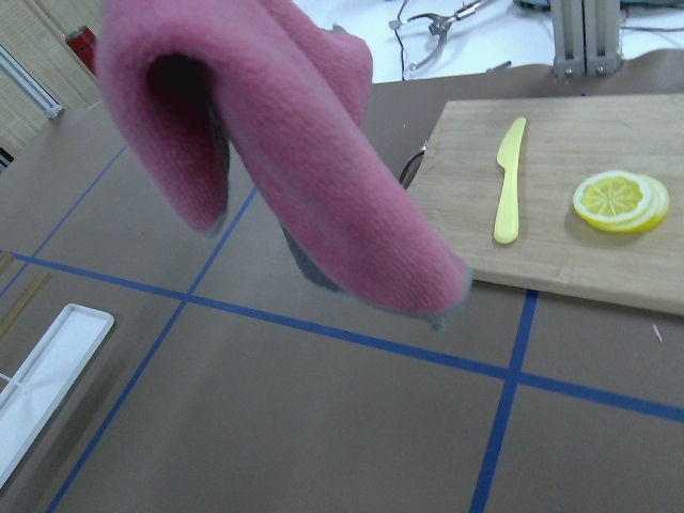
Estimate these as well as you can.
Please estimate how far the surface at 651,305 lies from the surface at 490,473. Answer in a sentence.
The surface at 490,473 lies at a distance from the surface at 651,305 of about 0.181 m.
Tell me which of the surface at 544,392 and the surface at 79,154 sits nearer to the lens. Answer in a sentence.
Of the surface at 544,392 and the surface at 79,154, the camera is closer to the surface at 544,392.
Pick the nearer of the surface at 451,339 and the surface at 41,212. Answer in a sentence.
In this photo, of the surface at 451,339 and the surface at 41,212, the one closer to the camera is the surface at 451,339.
